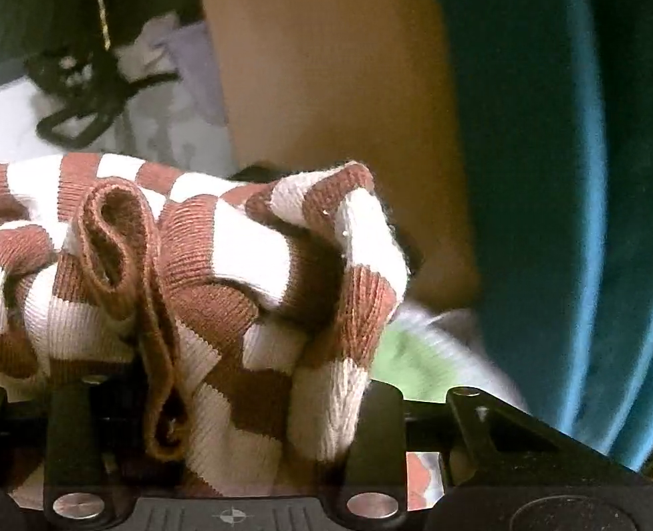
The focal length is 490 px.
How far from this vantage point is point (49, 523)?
0.050 meters

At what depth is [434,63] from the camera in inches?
11.51

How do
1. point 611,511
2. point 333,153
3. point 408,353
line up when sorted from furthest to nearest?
point 333,153
point 408,353
point 611,511

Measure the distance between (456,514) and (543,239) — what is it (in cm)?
23.0

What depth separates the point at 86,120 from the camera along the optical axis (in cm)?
96.0

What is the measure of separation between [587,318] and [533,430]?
20.8cm

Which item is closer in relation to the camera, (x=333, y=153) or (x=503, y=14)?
(x=503, y=14)

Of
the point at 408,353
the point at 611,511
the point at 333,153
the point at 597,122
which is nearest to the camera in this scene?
the point at 611,511

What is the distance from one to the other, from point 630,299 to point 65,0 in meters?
1.706

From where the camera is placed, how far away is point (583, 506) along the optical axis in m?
0.058

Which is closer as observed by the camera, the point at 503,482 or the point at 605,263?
the point at 503,482

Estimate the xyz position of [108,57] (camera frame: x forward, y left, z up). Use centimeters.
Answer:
(109.1, 53.2, 52.7)

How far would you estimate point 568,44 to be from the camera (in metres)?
0.188

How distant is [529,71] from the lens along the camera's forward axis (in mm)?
215

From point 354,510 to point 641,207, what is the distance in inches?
8.99

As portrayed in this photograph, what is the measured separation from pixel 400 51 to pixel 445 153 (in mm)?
73

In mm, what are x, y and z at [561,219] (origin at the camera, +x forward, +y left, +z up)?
(239, -123, 22)

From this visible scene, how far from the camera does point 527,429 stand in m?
0.080

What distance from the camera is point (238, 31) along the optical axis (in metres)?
0.365

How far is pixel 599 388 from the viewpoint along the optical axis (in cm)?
28.9

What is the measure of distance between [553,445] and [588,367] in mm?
253

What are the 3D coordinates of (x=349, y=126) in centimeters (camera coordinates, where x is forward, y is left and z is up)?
(36.1, -1.9, 10.1)

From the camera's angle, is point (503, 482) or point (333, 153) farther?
point (333, 153)
